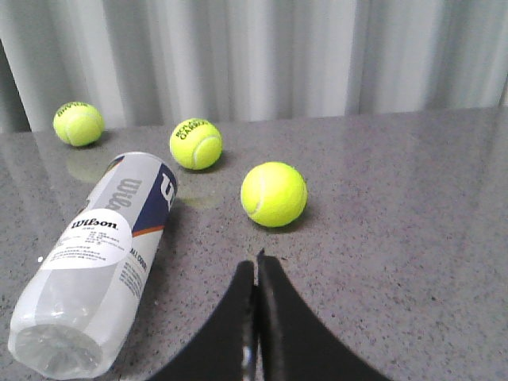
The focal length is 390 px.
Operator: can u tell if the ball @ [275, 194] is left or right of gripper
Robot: I'd say right.
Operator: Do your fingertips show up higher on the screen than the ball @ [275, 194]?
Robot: No.
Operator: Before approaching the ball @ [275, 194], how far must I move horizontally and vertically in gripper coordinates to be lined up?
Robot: It's 0.019 m right and 0.066 m down in the gripper's frame.
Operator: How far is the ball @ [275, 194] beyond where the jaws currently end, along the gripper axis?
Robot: Roughly 0.232 m ahead of the tips.
